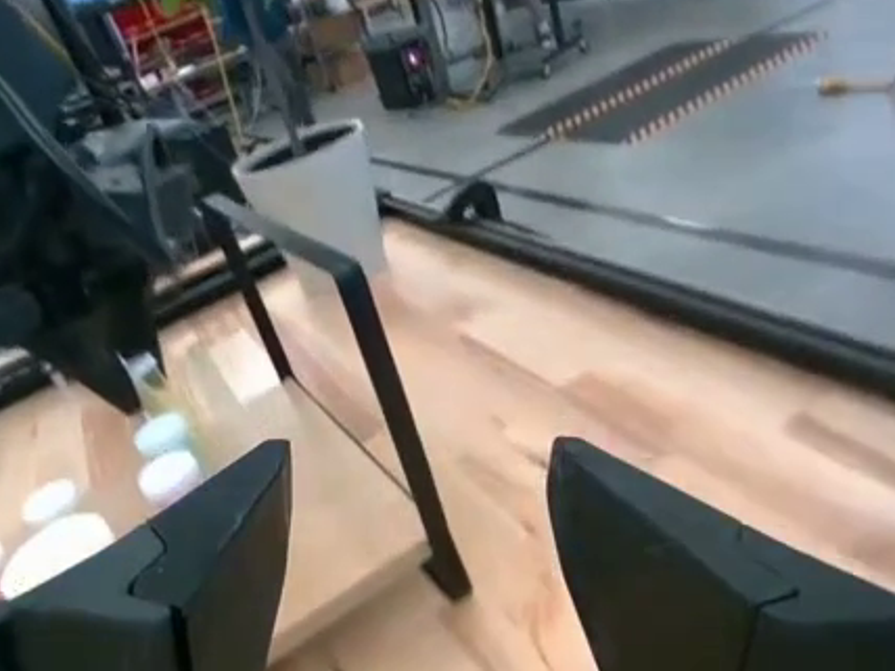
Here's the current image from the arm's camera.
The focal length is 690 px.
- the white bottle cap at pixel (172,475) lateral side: Left.
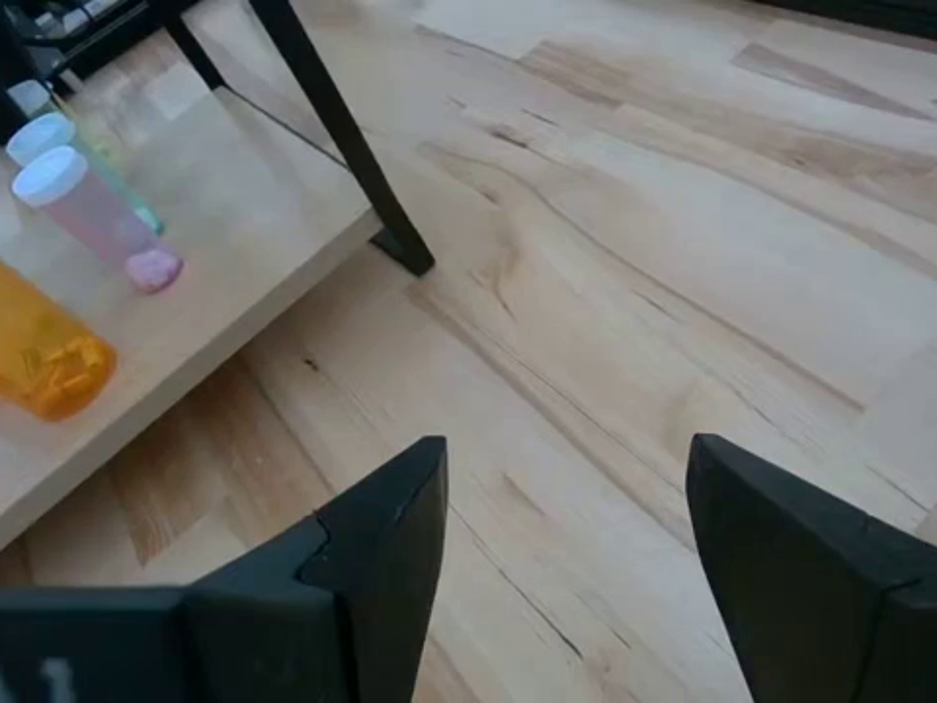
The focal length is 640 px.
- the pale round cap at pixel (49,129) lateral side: Left.
